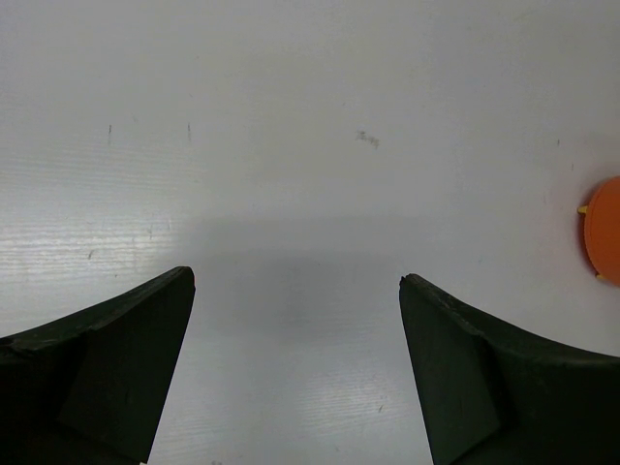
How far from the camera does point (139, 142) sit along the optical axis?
324 millimetres

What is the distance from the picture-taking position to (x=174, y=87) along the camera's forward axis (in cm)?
33.4

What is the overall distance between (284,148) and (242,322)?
166 mm

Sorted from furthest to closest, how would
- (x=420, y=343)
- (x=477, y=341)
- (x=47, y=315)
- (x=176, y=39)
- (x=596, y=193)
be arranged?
(x=596, y=193)
(x=176, y=39)
(x=47, y=315)
(x=420, y=343)
(x=477, y=341)

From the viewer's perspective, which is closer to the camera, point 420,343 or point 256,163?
point 420,343

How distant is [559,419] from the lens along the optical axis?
57 mm

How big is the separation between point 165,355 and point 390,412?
32.6 cm

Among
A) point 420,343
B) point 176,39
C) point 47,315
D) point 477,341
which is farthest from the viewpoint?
point 176,39

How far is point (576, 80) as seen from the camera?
0.480m

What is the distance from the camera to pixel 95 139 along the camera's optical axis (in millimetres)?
314

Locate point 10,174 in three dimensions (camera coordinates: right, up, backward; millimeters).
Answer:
(-235, 48, -295)

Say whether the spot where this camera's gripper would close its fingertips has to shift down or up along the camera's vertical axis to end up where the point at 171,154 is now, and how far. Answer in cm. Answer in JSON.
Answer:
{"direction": "up", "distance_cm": 8.8}

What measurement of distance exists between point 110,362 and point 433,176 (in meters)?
0.381

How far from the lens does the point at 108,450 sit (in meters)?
0.091

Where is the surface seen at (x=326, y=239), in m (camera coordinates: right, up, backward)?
(0.017, -0.004, -0.372)

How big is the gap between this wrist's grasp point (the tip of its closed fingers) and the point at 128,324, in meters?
0.066

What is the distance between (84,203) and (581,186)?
1.825ft

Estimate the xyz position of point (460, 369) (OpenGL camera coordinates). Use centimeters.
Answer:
(3.5, -3.1, -8.9)

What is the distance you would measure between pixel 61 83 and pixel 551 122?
1.727 feet

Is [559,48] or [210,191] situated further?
[559,48]

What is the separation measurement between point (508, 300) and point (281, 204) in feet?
0.939

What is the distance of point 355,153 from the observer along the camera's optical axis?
0.384m

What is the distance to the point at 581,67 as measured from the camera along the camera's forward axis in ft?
1.586

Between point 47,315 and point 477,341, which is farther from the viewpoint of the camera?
point 47,315

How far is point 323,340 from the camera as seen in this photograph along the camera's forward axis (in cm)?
36.7

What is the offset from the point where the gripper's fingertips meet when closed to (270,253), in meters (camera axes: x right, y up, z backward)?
(-0.030, 0.001, -0.206)

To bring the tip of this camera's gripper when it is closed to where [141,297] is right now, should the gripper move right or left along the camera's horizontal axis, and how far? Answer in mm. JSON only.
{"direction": "left", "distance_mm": 42}
